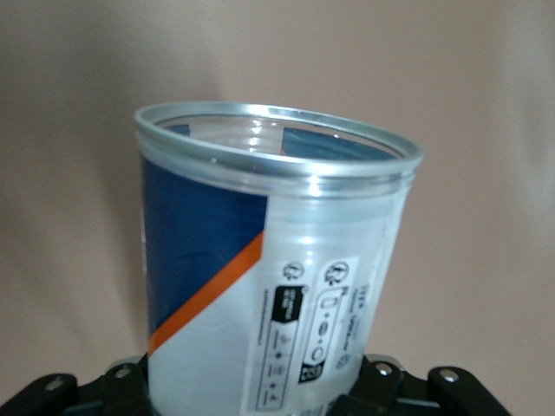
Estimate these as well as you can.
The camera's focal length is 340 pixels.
Could you estimate how far point x=316, y=263 is from the camera? Use mm.

92

For this image, determine the depth of point x=415, y=314. Use mm.

330

Please report the distance between the lens and point x=209, y=360. Use mm.

95

